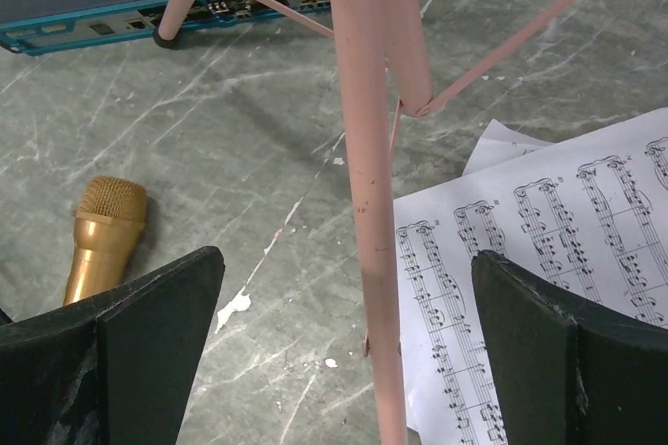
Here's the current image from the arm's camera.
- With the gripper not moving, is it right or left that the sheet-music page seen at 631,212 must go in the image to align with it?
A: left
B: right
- A
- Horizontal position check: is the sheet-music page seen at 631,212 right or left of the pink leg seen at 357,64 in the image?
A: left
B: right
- B
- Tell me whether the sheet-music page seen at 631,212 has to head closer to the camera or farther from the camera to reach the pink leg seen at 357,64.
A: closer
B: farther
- A
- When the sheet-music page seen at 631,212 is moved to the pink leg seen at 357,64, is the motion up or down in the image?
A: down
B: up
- B
